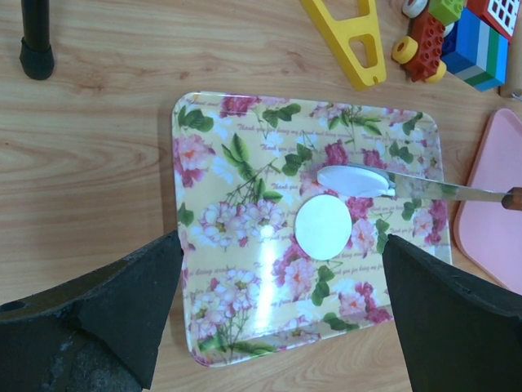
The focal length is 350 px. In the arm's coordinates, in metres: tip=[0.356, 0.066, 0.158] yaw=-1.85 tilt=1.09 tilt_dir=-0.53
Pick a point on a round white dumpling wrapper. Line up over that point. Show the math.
Round white dumpling wrapper: pixel (323, 218)
Where the gripper would land: (202, 243)
Error right in the image ≈ 0.112 m
Error up in the image ≈ 0.026 m
Image right, in the arm's axes = (cos(yaw), sin(yaw)) = (cos(-1.85), sin(-1.85)) = (-0.276, -0.961)
Image up, in the arm's axes = (-sin(yaw), cos(yaw)) = (0.961, -0.276)
Move = error right × image right + error up × image up = 0.112 × (-0.276, -0.961) + 0.026 × (0.961, -0.276) = (-0.006, -0.115) m
New position = tip + move = (0.356, 0.066) + (-0.006, -0.115) = (0.350, -0.049) m
Length of the move = √((-0.006)² + (-0.115)²) = 0.115 m
Already lined up (within 0.02 m)? 0.115 ≥ 0.02, so no
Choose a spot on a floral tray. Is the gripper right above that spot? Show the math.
Floral tray: pixel (272, 300)
Where the gripper would land: (202, 243)
Error right in the image ≈ 0.064 m
Error up in the image ≈ -0.047 m
Image right, in the arm's axes = (cos(yaw), sin(yaw)) = (cos(-1.85), sin(-1.85)) = (-0.276, -0.961)
Image up, in the arm's axes = (-sin(yaw), cos(yaw)) = (0.961, -0.276)
Move = error right × image right + error up × image up = 0.064 × (-0.276, -0.961) + (-0.047) × (0.961, -0.276) = (-0.063, -0.049) m
New position = tip + move = (0.356, 0.066) + (-0.063, -0.049) = (0.293, 0.017) m
Length of the move = √((-0.063)² + (-0.049)²) = 0.080 m
Lined up (within 0.02 m)? 0.080 ≥ 0.02, so no
